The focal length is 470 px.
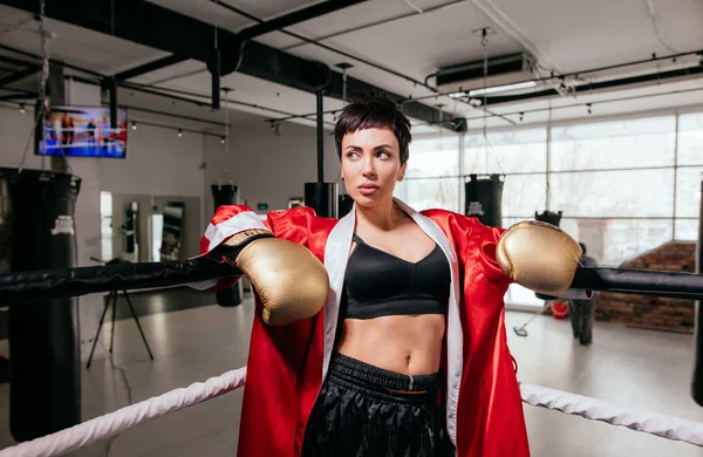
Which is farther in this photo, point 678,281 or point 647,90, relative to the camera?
point 647,90

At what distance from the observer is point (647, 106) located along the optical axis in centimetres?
662

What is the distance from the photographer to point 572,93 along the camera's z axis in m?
5.83

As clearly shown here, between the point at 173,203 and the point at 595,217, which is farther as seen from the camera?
the point at 173,203

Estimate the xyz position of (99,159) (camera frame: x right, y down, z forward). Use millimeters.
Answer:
(-2875, -780, 5406)

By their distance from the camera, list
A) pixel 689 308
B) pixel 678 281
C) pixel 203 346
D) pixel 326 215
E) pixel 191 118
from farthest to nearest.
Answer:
pixel 191 118 > pixel 689 308 > pixel 203 346 > pixel 326 215 > pixel 678 281

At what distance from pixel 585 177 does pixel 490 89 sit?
10.2 ft

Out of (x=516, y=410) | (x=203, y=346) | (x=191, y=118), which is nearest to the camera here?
(x=516, y=410)

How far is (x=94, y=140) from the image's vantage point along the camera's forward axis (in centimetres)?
510

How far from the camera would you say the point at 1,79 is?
590 centimetres

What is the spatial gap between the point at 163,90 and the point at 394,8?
3720 millimetres

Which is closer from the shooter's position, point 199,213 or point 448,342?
point 448,342

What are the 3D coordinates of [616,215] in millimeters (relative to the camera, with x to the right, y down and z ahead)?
(4002, -203, 7160)

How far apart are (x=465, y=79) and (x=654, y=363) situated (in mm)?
3603

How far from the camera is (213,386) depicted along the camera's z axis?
1.36m

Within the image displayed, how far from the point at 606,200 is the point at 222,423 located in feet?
21.1

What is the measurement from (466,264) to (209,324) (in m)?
5.83

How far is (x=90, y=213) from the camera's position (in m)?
5.17

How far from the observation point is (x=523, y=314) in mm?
7723

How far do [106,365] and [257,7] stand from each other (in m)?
3.58

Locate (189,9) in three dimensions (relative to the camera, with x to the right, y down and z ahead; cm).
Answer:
(-124, -167, 362)

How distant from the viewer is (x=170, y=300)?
332 inches

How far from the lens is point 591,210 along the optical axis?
24.1 feet
